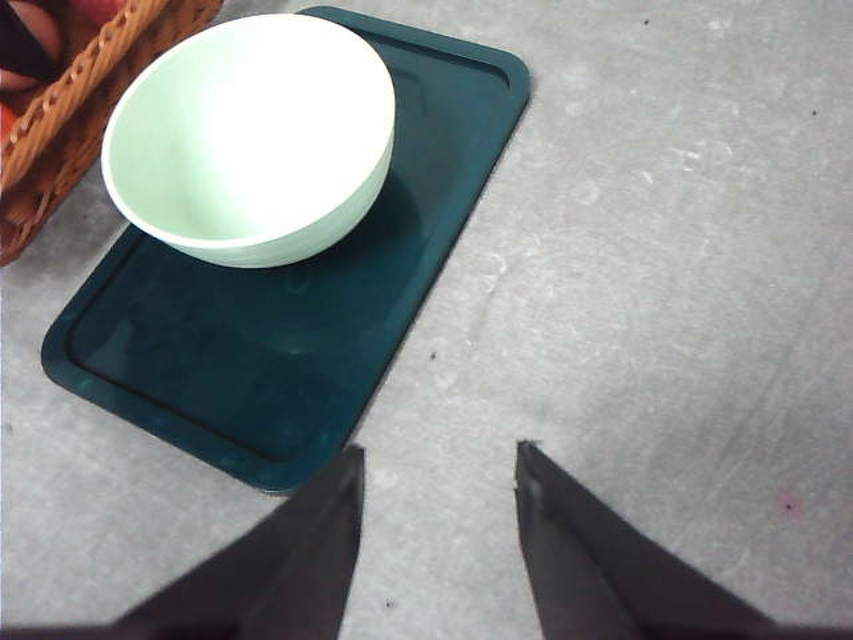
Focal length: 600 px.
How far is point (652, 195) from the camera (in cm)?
30.8
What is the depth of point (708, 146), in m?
0.317
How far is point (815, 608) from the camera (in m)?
0.226
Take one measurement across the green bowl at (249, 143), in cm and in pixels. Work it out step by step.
Physical size: about 13.2 cm
Edges: (106, 129), (391, 149)
Size in pixels = sqrt((391 - 106)^2 + (149 - 129)^2) = 286 px
